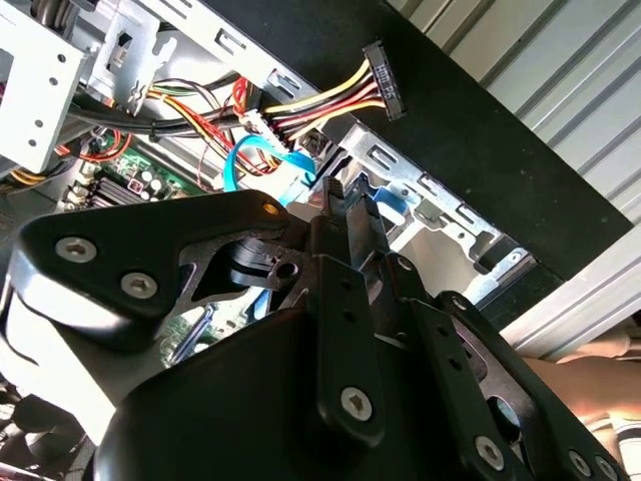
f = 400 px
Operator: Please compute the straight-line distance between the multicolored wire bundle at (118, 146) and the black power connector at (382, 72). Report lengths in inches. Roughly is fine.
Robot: 10 in
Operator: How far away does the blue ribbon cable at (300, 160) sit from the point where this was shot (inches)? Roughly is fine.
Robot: 9 in
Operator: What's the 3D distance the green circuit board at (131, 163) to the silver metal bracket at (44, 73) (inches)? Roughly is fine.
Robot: 7 in
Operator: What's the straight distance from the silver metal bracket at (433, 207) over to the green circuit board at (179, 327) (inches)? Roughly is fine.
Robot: 13 in
